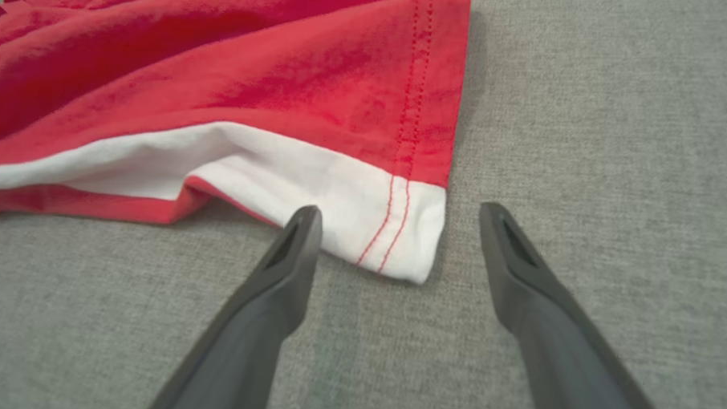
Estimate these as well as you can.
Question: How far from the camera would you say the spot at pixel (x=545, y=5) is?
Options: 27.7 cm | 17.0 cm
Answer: 17.0 cm

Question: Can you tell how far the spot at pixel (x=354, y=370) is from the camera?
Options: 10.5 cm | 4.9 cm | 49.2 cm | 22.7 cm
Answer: 10.5 cm

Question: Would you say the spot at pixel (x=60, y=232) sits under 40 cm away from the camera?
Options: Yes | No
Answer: Yes

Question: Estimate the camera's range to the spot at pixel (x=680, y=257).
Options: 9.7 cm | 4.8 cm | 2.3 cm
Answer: 9.7 cm

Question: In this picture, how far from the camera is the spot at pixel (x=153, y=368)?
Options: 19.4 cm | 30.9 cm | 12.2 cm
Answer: 12.2 cm

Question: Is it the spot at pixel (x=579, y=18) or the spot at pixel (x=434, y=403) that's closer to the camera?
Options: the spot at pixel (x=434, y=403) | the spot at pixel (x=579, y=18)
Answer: the spot at pixel (x=434, y=403)

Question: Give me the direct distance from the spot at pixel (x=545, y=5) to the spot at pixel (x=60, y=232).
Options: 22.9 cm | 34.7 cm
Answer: 22.9 cm

